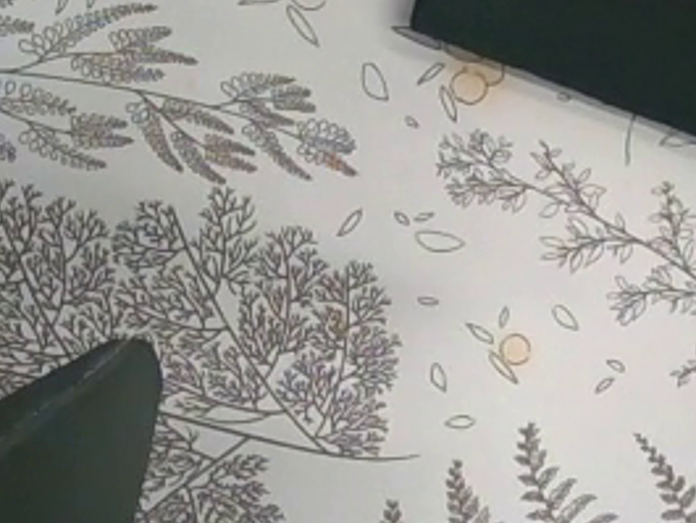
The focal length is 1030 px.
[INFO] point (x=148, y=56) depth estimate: 22.2 centimeters
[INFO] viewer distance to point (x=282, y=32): 22.4 centimeters
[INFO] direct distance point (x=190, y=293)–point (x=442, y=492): 7.5 centimeters
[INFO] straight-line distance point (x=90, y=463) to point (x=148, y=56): 11.6 centimeters
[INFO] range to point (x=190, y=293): 23.0 centimeters
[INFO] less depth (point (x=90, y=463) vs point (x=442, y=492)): point (x=90, y=463)
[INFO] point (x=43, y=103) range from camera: 22.0 centimeters
